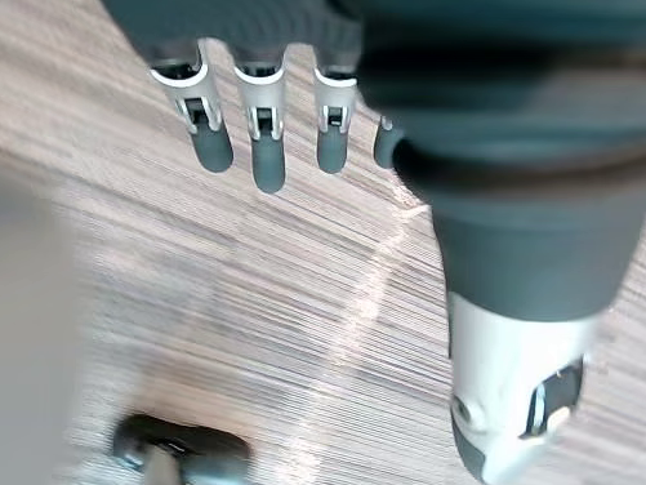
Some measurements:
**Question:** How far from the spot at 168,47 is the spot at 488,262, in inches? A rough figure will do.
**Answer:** around 3 inches

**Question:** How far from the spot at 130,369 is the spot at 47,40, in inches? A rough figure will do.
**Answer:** around 16 inches

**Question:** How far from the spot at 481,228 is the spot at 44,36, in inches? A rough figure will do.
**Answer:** around 24 inches

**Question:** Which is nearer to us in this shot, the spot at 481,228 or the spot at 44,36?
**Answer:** the spot at 481,228

